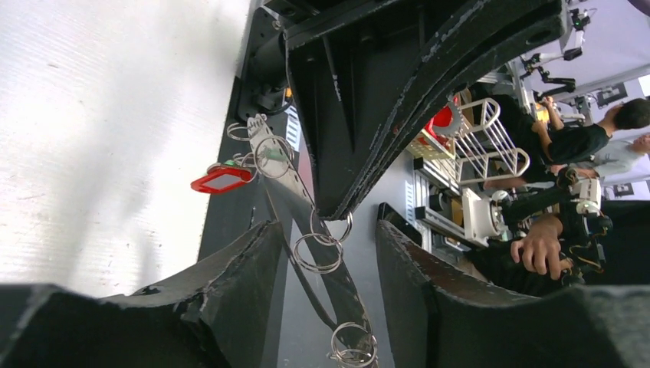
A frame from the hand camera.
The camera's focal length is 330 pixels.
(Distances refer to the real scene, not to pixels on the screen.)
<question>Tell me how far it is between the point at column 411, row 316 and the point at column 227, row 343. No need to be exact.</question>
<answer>45 mm</answer>
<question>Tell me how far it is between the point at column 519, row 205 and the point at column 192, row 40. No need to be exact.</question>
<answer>1099 mm</answer>
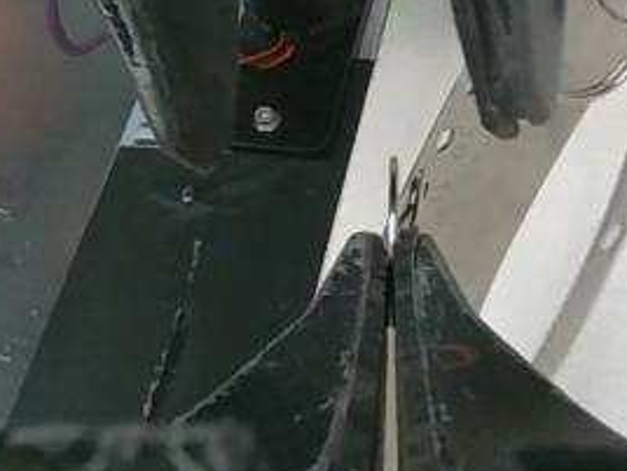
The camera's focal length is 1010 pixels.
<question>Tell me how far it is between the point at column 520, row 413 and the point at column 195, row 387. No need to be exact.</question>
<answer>396 mm</answer>
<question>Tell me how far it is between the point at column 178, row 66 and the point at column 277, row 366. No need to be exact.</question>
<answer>59 mm</answer>
